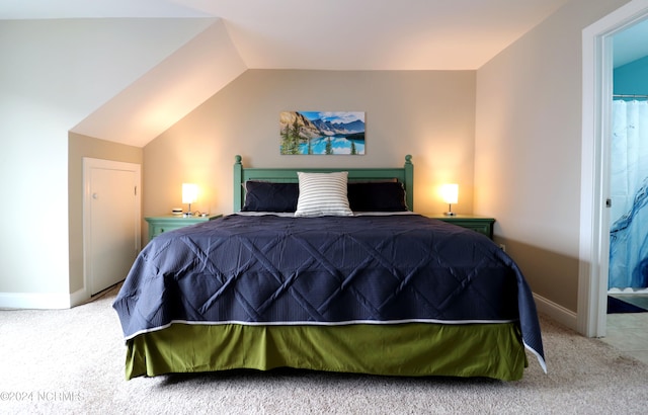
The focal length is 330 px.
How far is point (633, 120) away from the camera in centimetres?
292

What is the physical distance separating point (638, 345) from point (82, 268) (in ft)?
13.4

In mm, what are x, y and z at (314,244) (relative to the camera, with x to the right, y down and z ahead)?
(-48, 186, 1662)

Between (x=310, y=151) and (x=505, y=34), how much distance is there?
2096 millimetres

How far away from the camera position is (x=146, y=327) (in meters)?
1.50

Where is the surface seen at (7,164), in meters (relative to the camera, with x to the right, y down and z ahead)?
(-2.50, -0.34, 2.62)

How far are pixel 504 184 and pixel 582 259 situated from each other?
1.08m

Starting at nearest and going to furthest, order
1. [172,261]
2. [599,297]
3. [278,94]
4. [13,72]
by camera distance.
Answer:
[172,261], [599,297], [13,72], [278,94]

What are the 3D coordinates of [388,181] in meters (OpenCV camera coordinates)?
(0.67, -0.27, 3.43)

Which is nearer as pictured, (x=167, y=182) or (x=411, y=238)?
(x=411, y=238)

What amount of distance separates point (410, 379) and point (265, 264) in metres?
0.94

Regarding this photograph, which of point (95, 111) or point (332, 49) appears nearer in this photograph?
point (95, 111)

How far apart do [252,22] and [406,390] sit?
2794 mm

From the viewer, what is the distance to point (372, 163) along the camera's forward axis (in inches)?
146

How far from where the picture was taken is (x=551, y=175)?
2504mm

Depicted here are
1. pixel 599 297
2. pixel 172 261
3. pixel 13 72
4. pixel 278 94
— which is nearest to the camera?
pixel 172 261

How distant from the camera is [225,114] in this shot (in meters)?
3.66

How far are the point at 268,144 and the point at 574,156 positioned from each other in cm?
276

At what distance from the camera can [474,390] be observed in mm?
1592

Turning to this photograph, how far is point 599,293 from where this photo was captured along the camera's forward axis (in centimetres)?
212

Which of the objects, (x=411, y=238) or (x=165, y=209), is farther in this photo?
(x=165, y=209)

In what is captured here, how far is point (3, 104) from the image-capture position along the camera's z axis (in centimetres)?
261

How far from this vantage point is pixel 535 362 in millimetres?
1839
